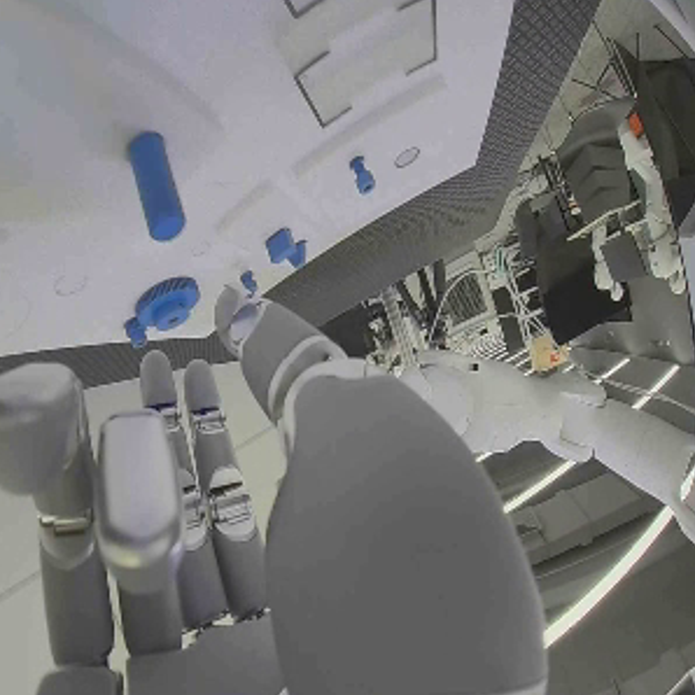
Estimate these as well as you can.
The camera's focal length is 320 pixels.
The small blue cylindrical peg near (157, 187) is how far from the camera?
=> 0.107m.
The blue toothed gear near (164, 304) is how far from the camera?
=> 0.240m.
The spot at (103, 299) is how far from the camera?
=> 0.197m.
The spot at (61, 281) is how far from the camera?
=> 0.147m.
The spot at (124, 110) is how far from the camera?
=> 0.097m.
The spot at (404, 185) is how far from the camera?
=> 0.289m.
